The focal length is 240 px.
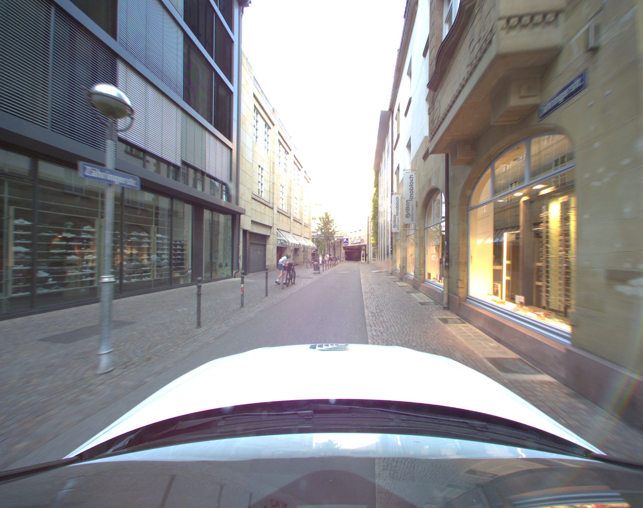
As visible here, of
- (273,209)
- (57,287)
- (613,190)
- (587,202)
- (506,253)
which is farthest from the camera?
(273,209)

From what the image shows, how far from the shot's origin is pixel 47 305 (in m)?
5.92

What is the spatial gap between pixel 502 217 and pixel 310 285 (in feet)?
29.6

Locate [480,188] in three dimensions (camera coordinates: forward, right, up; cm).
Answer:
(578, 372, 152)

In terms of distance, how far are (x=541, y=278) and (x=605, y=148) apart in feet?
6.81

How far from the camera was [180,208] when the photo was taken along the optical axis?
10.7m

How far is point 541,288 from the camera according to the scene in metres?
3.73

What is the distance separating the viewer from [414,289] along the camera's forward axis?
9.97m

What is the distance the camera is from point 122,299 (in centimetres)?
761

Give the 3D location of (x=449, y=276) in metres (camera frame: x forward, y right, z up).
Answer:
(6.44, 3.30, -0.63)

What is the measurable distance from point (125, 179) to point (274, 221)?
1823 cm

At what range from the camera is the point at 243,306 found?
7.00 m

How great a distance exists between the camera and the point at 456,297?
233 inches

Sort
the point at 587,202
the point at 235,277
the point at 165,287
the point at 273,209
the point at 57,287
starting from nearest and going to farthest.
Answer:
the point at 587,202 < the point at 57,287 < the point at 165,287 < the point at 235,277 < the point at 273,209

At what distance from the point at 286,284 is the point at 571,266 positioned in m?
10.9

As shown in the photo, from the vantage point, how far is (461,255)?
5.87m

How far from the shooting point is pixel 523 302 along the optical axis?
4312 millimetres

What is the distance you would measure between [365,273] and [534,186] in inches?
608

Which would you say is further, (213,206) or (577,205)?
(213,206)

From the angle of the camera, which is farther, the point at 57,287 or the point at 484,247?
the point at 57,287

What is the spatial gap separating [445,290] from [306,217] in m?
30.1

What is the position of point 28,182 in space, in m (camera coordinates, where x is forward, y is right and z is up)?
(5.58, -6.90, 1.61)

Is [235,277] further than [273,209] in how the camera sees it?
No
